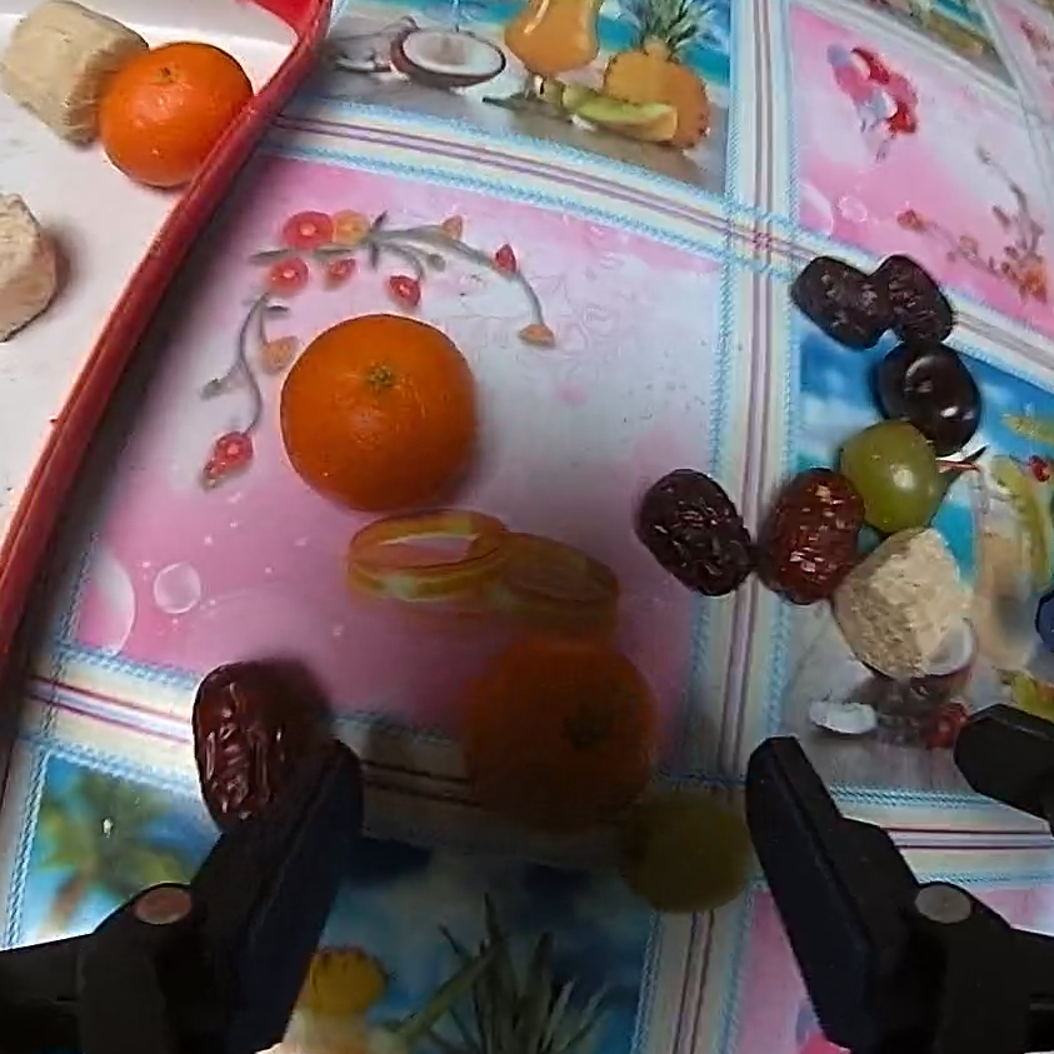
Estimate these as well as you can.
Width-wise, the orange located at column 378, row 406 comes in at 0.035 meters.
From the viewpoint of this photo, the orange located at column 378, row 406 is 0.126 meters away.
